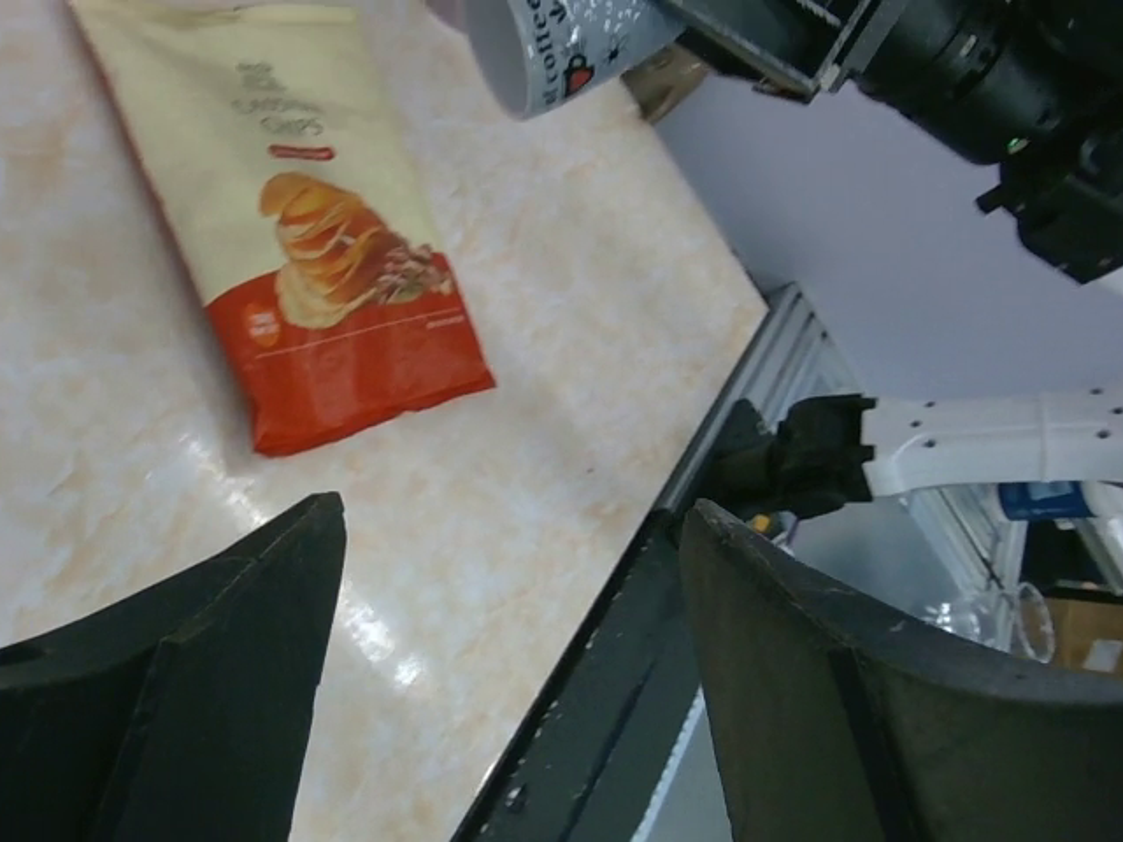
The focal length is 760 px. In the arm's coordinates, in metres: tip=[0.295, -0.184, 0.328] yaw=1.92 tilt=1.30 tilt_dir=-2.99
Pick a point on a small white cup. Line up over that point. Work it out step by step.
Small white cup: at (551, 44)
Going straight down, the gripper lands at: (146, 634)
Gap right in the picture ≈ 0.045 m
Gap up in the picture ≈ 0.186 m
Picture right, in the arm's axes = (cos(yaw), sin(yaw)) = (cos(1.92), sin(1.92)) = (-0.342, 0.940)
Picture up, in the arm's axes = (-sin(yaw), cos(yaw)) = (-0.940, -0.342)
Move = gap right · picture right + gap up · picture up = 0.045 · (-0.342, 0.940) + 0.186 · (-0.940, -0.342) = (-0.190, -0.021) m
New position = tip + move = (0.295, -0.184) + (-0.190, -0.021) = (0.105, -0.205) m
Distance to move = √((-0.190)² + (-0.021)²) = 0.191 m
Lined up before the move (within 0.02 m)? 0.191 ≥ 0.02, so no
